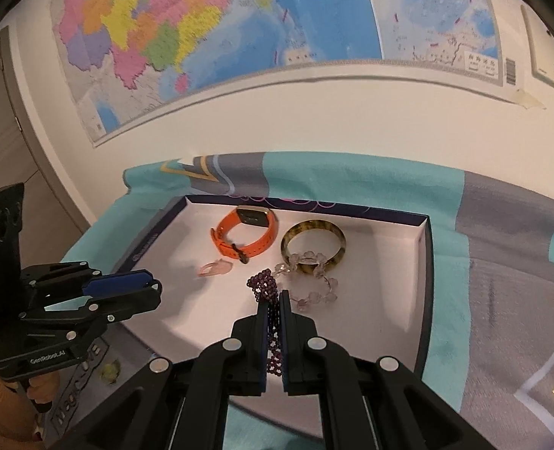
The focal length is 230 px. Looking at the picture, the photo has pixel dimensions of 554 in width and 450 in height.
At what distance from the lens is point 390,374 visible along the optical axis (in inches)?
2.23

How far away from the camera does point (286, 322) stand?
0.299 ft

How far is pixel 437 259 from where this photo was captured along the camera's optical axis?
171 mm

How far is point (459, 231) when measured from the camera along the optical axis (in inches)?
8.25

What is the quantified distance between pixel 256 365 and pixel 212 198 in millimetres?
249

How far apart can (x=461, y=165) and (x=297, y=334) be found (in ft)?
0.838

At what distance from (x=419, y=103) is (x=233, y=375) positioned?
0.877 ft

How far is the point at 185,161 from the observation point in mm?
385

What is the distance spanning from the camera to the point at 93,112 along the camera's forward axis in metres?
0.427

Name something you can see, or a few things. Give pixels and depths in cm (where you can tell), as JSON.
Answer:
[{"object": "watch", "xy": [247, 234], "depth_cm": 25.5}, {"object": "purple beaded bracelet", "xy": [266, 283]}, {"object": "clear bead bracelet", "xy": [312, 283]}]

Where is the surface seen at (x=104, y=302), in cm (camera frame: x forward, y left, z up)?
(11.4, 11.2, -4.8)

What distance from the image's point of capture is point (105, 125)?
17.34 inches

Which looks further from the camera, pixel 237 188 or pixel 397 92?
pixel 237 188

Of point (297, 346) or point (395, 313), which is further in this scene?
point (395, 313)

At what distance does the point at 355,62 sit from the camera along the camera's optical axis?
187 mm

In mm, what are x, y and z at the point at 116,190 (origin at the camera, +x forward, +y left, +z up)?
(662, 551, 130)

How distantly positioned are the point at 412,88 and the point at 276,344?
0.835ft
